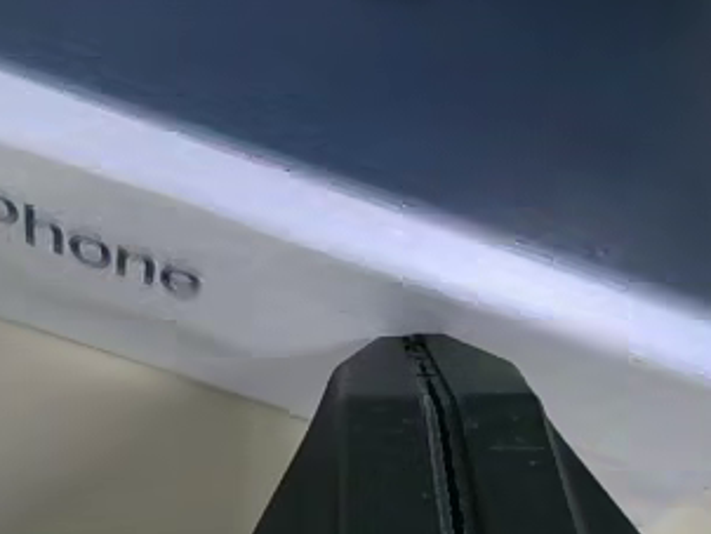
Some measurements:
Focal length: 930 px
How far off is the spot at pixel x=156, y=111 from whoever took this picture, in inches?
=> 3.5
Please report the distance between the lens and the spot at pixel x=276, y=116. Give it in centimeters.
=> 9.3
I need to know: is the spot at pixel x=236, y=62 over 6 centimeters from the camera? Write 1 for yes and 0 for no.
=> 1
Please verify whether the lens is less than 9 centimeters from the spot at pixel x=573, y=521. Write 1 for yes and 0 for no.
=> 1
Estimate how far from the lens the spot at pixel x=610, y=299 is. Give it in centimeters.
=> 9.2
